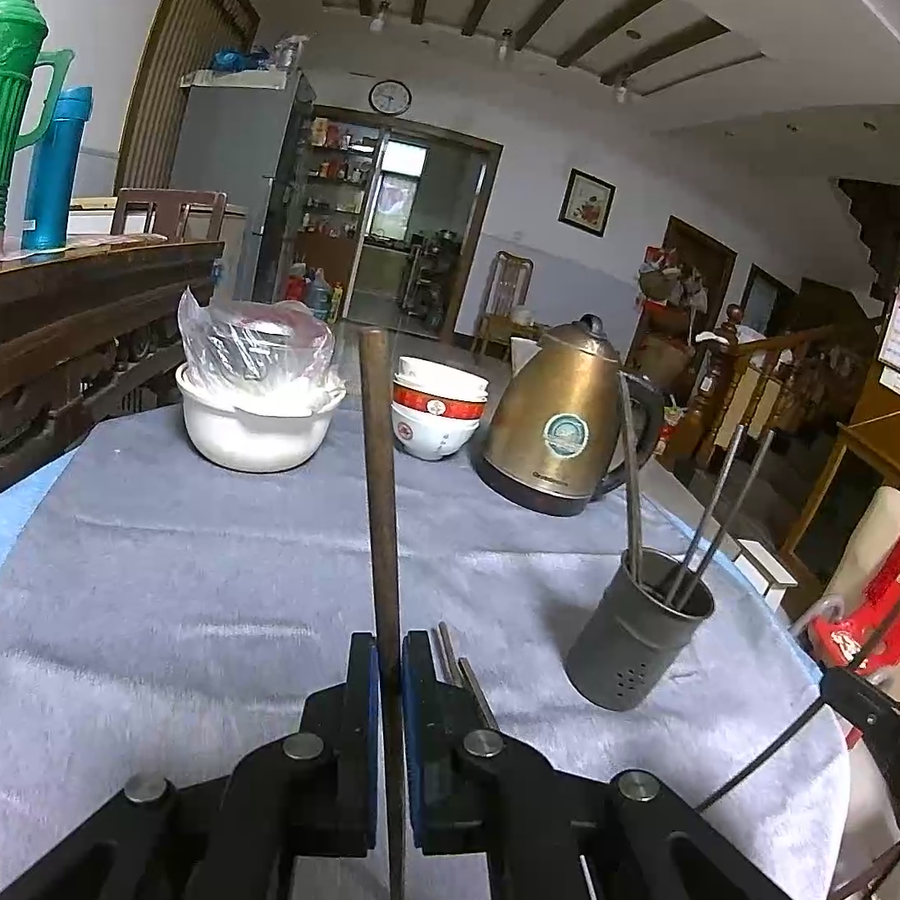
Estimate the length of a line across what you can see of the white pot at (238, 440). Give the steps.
Physical span: about 15.0 cm
Edges: (183, 414), (325, 434)
Span in the image = sqrt((325 - 183)^2 + (434 - 414)^2) = 143 px
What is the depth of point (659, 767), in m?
0.285
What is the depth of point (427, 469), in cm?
61.1
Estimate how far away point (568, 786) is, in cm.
7.0
